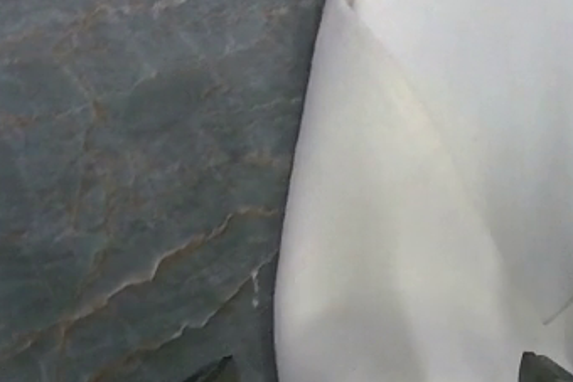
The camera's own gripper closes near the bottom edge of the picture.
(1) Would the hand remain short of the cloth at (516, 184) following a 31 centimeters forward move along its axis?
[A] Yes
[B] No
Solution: [B]
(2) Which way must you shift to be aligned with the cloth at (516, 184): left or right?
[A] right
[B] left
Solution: [A]
